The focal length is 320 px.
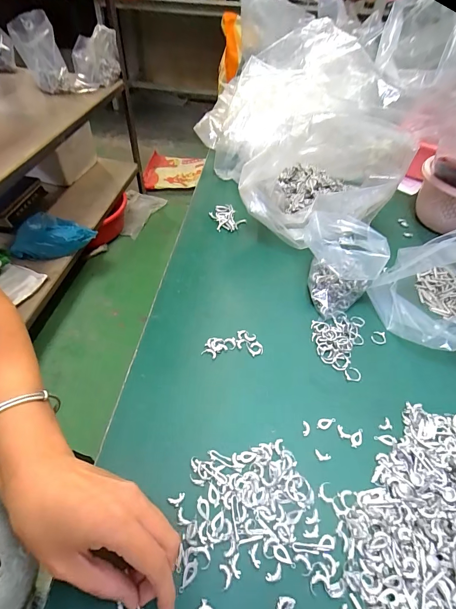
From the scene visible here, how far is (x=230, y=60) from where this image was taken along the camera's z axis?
1.301m

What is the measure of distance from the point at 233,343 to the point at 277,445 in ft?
0.388

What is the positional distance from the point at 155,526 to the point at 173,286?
27.9cm

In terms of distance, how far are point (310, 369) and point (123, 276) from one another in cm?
123.2

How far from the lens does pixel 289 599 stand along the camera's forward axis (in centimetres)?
23.3

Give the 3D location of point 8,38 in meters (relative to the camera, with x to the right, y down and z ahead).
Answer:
(-0.991, -1.194, 1.397)

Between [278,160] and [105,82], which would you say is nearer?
[278,160]

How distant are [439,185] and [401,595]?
0.504m

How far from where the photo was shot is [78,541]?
191 millimetres

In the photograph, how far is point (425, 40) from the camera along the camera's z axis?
2.107ft

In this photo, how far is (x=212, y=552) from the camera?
247 mm

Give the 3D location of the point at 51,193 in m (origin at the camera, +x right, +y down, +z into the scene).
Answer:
(-0.841, -0.526, 1.487)

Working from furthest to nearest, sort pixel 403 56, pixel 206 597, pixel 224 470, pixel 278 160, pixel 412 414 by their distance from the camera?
pixel 403 56
pixel 278 160
pixel 412 414
pixel 224 470
pixel 206 597

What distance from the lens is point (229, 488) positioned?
0.901ft

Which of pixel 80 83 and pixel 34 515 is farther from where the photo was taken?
pixel 80 83

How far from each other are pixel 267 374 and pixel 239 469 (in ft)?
0.332

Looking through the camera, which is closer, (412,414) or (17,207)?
(412,414)

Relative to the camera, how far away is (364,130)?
0.407 m

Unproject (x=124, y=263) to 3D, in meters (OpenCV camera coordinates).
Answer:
(-0.484, -0.191, 1.478)

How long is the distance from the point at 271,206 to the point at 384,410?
0.973ft

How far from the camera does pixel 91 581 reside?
20.0 cm

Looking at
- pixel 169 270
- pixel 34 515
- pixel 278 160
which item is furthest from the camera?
pixel 169 270

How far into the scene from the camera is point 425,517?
0.868 ft
